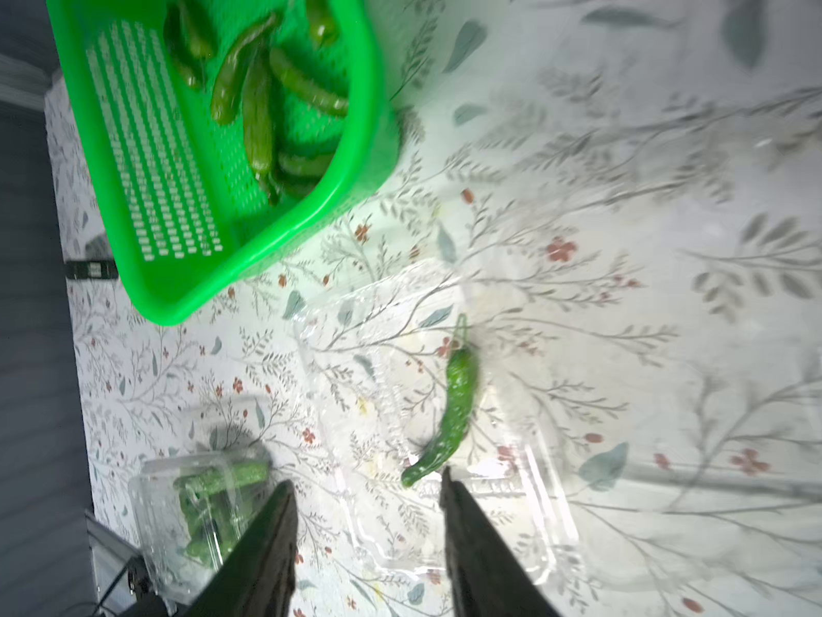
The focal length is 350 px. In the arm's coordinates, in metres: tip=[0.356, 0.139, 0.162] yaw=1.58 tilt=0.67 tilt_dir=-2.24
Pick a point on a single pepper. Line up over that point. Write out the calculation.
Single pepper: at (456, 407)
Where the gripper would land: (501, 374)
Error right in the picture: about -0.023 m
Error up in the picture: about -0.020 m
Picture right, in the arm's axes = (cos(yaw), sin(yaw)) = (cos(1.58), sin(1.58)) = (-0.009, 1.000)
Picture up, in the arm's axes = (-sin(yaw), cos(yaw)) = (-1.000, -0.009)
Move = error right * picture right + error up * picture up = -0.023 * (-0.009, 1.000) + (-0.020) * (-1.000, -0.009) = (0.020, -0.023) m
Target = tip + move = (0.356, 0.139) + (0.020, -0.023) = (0.376, 0.116) m
Distance to move = sqrt(0.020^2 + (-0.023)^2) = 0.030 m
Lined up to begin with (within 0.02 m)? 0.030 >= 0.02, so no
